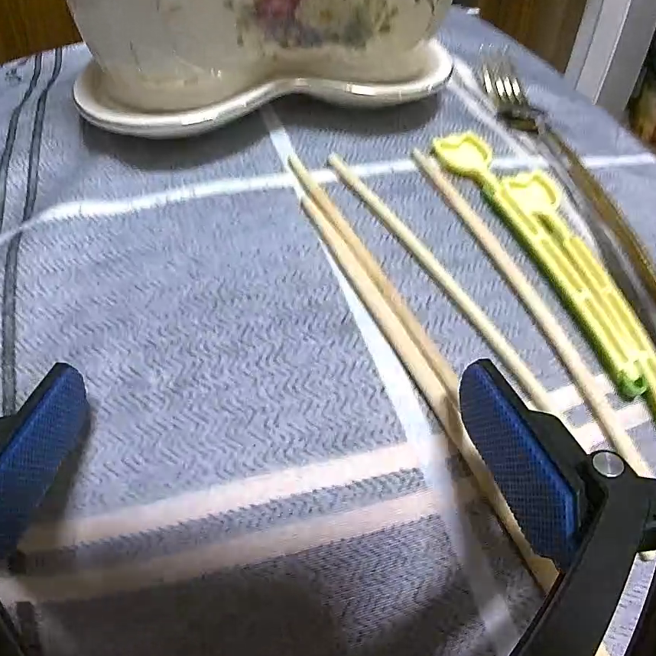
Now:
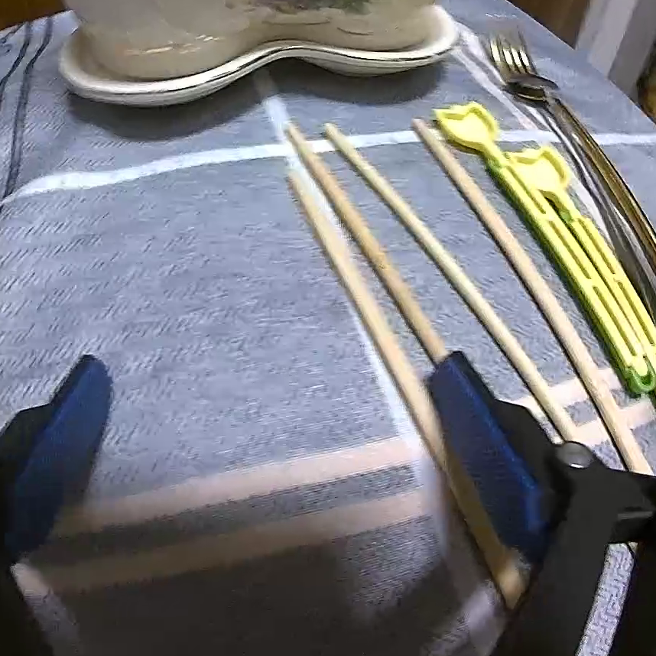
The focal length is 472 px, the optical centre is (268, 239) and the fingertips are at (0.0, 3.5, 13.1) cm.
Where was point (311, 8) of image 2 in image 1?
[315, 45]
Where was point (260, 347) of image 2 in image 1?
[276, 363]
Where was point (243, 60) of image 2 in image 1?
[251, 95]
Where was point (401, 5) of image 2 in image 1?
[399, 41]
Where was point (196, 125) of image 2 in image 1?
[207, 156]
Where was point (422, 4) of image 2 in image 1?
[418, 39]
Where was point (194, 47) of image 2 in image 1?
[205, 81]
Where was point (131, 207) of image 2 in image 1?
[148, 233]
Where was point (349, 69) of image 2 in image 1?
[350, 103]
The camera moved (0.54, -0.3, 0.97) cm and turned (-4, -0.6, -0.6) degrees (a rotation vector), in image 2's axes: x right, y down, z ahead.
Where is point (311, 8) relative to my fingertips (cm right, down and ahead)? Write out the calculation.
In image 1: (315, 45)
Lens distortion: too large to triangulate
Depth by eye ≈ 16.9 cm
Right of the camera ≈ 1.7 cm
Down from the camera ≈ -9.1 cm
Offset = (right, down, depth) − fingertips = (1.7, -9.1, 16.9) − (0.0, 3.5, 13.1) = (1.7, -12.6, 3.8) cm
Between the fingers? no
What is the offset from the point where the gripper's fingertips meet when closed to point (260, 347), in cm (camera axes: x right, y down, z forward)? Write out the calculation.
In image 1: (276, 363)
Lens distortion: too large to triangulate
Depth by eye ≈ 12.7 cm
Right of the camera = (x − centre x) × depth / focal length = (260 − 268) × 12.7 / 472 = -0.2 cm
Down from the camera = (y − centre y) × depth / focal length = (347 − 239) × 12.7 / 472 = 2.9 cm
Offset = (right, down, depth) − fingertips = (-0.2, 2.9, 12.7) − (0.0, 3.5, 13.1) = (-0.2, -0.6, -0.4) cm
Between the fingers? yes
